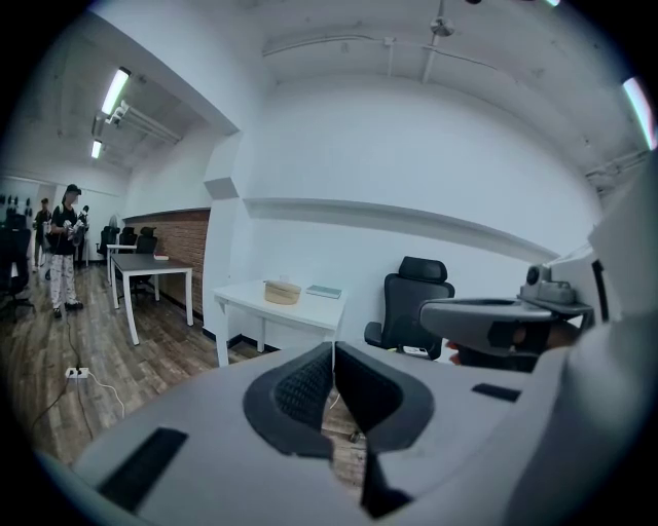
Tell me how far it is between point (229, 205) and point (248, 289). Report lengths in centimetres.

85

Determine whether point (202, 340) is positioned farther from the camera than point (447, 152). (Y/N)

Y

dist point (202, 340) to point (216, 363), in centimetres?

42

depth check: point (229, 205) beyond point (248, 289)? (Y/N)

Y

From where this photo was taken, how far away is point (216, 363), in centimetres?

104

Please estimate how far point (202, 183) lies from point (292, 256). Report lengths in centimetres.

159

